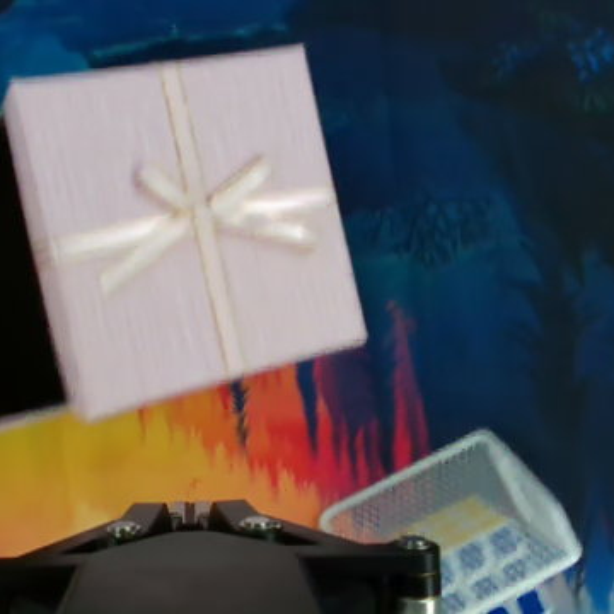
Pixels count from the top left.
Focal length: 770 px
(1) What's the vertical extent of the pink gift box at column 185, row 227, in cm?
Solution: It stands 9.9 cm high.
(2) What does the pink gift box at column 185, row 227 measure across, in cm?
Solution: Around 15.1 cm, I'd say.
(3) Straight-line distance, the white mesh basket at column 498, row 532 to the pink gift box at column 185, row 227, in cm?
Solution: Estimated: 22.7 cm.
